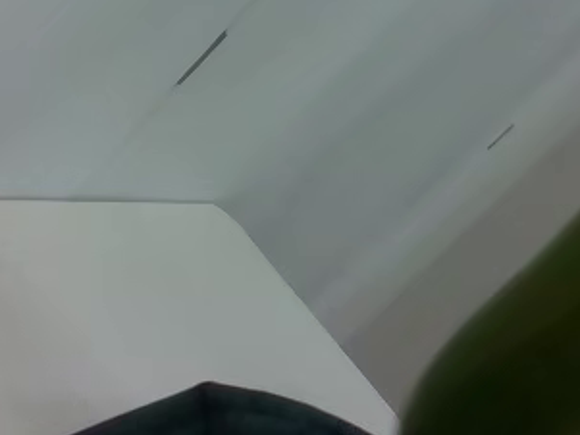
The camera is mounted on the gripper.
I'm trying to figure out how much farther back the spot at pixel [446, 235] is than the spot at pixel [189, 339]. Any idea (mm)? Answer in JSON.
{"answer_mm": 917}
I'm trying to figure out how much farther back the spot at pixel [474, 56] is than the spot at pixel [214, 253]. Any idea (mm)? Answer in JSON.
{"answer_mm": 193}
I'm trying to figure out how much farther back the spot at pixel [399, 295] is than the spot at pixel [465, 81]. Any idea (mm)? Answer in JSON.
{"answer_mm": 662}
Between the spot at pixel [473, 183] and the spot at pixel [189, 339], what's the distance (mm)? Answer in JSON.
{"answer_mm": 826}
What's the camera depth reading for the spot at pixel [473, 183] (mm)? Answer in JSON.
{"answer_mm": 1498}
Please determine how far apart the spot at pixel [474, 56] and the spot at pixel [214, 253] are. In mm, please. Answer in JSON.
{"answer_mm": 340}
